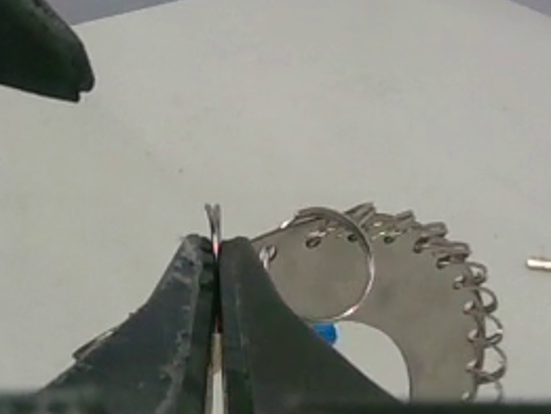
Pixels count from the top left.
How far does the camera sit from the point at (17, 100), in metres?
Roughly 0.645 metres.

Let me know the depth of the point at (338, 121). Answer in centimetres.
The depth is 61.5 centimetres.

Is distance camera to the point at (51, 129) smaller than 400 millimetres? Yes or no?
no

